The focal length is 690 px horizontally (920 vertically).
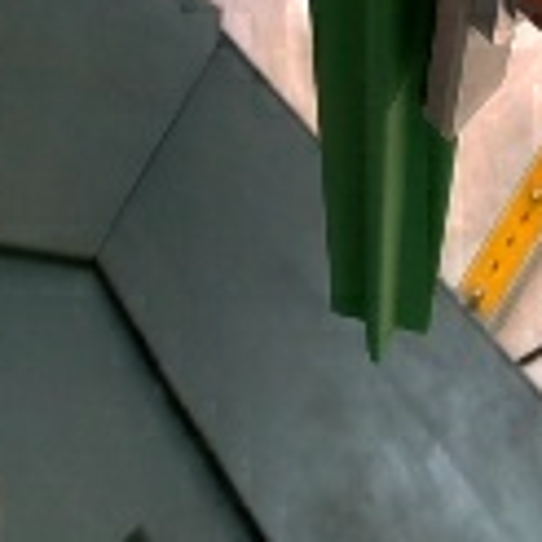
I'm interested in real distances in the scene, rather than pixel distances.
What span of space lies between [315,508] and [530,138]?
1.034 ft

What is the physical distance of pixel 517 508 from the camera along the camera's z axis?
45.1 centimetres

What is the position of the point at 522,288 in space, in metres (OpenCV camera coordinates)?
(0.219, 0.012, 0.588)

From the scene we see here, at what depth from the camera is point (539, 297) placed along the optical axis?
591mm

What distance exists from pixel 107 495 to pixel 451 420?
228 mm

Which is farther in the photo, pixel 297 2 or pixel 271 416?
pixel 297 2

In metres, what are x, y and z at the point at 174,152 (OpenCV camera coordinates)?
(-0.081, -0.076, 0.593)

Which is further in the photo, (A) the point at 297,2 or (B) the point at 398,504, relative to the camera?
(A) the point at 297,2

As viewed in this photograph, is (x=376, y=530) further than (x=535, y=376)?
No

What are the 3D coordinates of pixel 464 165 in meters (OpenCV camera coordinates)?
(0.178, -0.072, 0.619)

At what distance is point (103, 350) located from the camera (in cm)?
49.1

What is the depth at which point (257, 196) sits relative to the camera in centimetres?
57.1

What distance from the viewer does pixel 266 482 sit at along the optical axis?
462 mm

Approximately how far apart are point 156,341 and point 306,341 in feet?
0.351

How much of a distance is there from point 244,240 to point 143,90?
13.3cm

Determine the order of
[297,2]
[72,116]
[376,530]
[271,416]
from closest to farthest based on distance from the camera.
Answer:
[376,530]
[271,416]
[72,116]
[297,2]

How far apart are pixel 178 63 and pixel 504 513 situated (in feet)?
1.272

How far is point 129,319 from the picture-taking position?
1.737 ft

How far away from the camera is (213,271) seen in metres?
0.538

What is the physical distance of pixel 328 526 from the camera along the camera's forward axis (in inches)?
17.64

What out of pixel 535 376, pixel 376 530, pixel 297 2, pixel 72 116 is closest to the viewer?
pixel 376 530

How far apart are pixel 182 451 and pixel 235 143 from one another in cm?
21.3

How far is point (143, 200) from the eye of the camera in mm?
571
